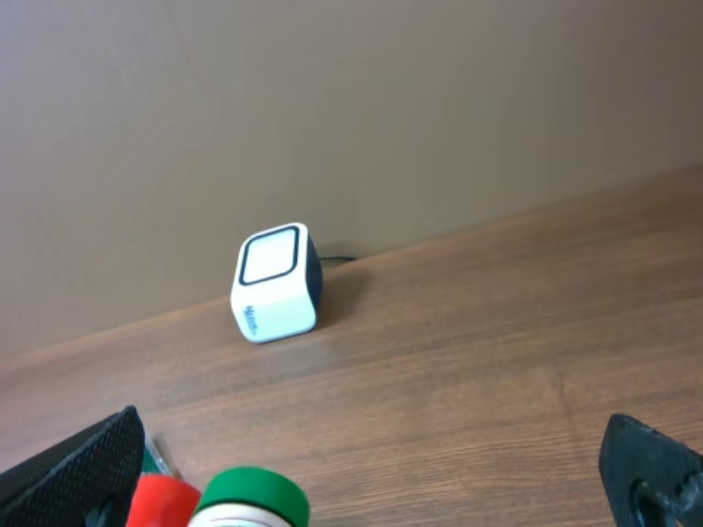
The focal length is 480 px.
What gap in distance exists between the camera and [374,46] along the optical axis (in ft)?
1.720

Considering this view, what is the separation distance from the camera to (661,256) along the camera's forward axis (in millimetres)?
419

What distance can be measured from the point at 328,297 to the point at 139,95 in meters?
0.328

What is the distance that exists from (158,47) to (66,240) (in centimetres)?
30.6

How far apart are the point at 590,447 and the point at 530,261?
0.791ft

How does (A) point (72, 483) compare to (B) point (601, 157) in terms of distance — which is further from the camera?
(B) point (601, 157)

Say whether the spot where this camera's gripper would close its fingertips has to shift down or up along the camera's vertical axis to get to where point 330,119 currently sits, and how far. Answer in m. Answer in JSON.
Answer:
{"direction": "up", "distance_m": 0.206}

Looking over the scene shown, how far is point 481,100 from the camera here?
0.542 metres

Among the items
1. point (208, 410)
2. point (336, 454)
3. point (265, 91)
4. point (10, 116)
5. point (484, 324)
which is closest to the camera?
point (336, 454)

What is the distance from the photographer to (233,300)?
523mm

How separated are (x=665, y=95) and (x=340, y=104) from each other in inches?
14.68

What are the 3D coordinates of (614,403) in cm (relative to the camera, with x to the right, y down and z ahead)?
(17.2, 9.2, 30.2)

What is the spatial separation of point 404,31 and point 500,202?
235 millimetres

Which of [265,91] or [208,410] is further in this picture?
[265,91]

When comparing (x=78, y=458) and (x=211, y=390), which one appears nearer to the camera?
(x=78, y=458)

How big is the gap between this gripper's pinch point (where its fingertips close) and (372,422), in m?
0.286

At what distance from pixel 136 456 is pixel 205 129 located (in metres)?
0.545

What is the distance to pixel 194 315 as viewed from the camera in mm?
671

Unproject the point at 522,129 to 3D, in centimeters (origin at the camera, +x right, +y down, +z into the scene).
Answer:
(20.3, -15.9, 55.3)

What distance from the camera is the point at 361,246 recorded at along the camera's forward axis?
64.2cm

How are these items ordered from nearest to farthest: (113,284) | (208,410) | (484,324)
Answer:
(484,324) → (208,410) → (113,284)

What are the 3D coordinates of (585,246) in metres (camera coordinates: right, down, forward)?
(0.241, -0.017, 0.479)

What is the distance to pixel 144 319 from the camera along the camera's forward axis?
0.721 meters

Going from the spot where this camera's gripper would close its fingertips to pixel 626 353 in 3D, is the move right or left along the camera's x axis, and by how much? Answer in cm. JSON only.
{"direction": "right", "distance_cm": 19.5}

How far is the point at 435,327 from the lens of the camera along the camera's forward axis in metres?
0.446

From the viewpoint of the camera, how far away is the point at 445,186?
23.38 inches

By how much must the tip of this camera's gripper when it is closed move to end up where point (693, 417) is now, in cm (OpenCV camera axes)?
(20.0, 5.8, 17.8)
